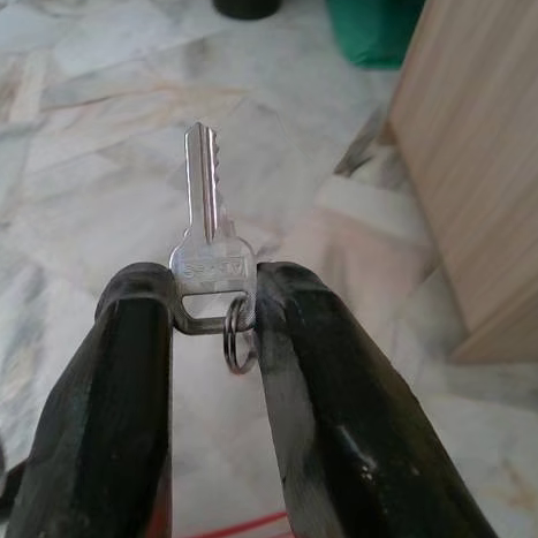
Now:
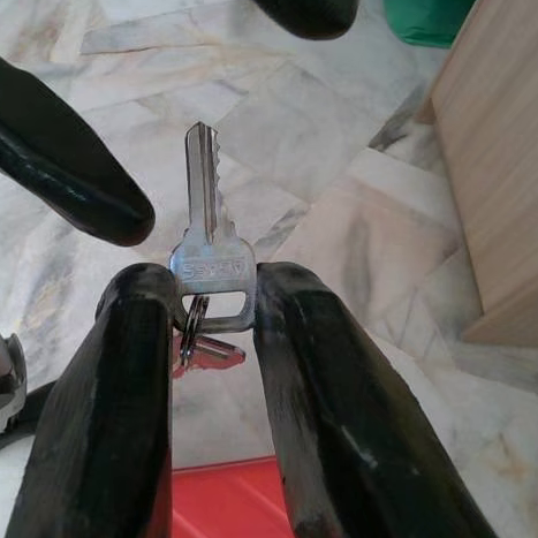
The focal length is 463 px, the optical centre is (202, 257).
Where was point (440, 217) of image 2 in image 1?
[413, 237]
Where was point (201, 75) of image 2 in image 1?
[160, 119]
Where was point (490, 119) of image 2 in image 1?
[447, 137]
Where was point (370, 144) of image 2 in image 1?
[335, 171]
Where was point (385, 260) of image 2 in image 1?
[364, 288]
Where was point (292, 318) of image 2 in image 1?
on the gripper
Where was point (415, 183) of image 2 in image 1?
[384, 206]
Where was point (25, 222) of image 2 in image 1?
out of view
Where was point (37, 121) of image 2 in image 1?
moved
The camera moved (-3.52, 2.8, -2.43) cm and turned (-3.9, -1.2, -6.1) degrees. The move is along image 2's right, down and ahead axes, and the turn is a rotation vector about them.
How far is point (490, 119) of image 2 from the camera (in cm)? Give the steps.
In image 1: (447, 137)
Lens distortion: small
With the camera's turn undone = (447, 137) rotated by (3.9, 1.2, 6.1) degrees = (478, 129)
Shift in x = 478 - 490 = -12 px
Pixels from centre = 478 - 202 = 276 px
Depth = (focal length × move right - pixels from centre × move ahead) / shift = (463 × (-3.52) - 276 × (-2.43)) / (-12) = (-1629.76 - (-670.68)) / (-12) = -959.08 / (-12) = 79.9 cm
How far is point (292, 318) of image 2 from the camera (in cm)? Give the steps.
In image 1: it moves with the camera, so can't triangulate
Estimated depth ≈ 7.3 cm
